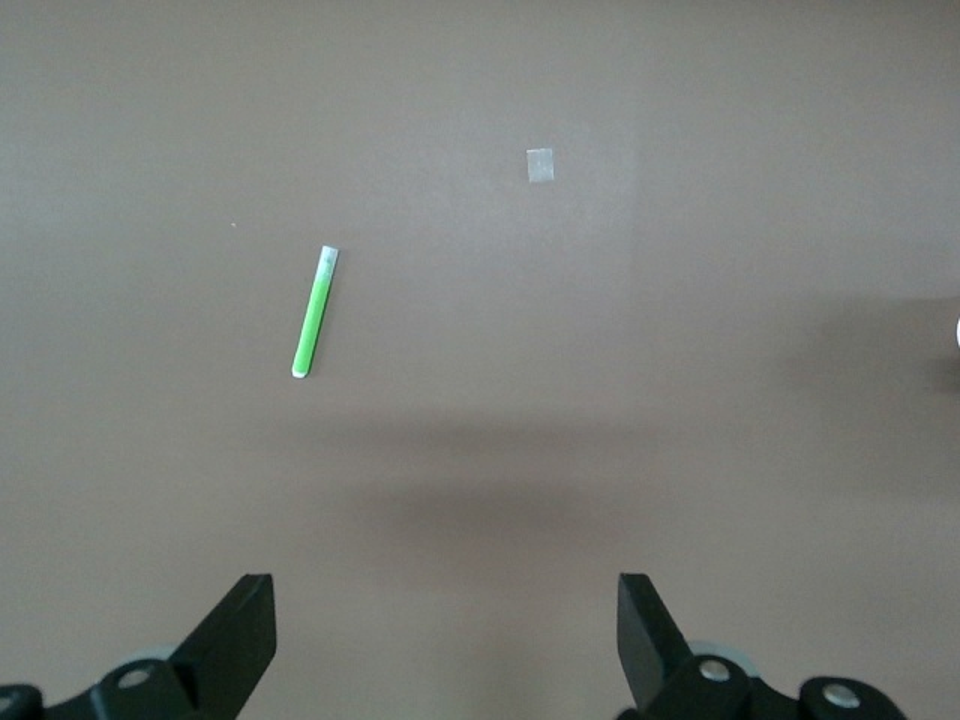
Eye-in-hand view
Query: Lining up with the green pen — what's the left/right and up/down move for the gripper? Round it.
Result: Left: 0.16 metres; up: 0.08 metres.
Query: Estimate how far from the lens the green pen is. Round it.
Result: 0.56 metres.
